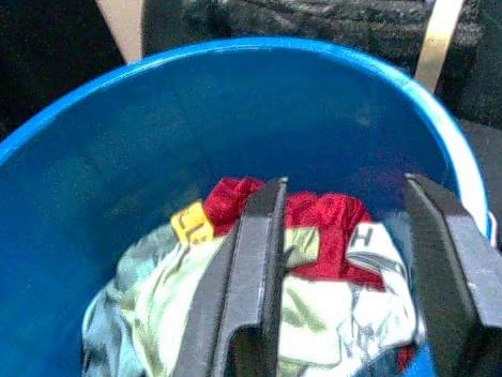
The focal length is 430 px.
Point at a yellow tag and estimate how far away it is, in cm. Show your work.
Position in the image: (191, 225)
Edges: (176, 232), (206, 219)
Size in pixels = sqrt((206 - 176)^2 + (232 - 219)^2) = 33 px
Physical size ≈ 3.0 cm
Depth = focal length * physical size / size in pixels = 430 * 3.0 / 33 = 39.1 cm
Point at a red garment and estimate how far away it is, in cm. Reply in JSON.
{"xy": [334, 213], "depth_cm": 35.9}
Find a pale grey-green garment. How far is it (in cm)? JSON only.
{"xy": [112, 368], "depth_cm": 30.0}
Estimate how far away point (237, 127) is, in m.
0.377
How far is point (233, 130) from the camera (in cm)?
37.9
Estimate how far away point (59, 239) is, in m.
0.323
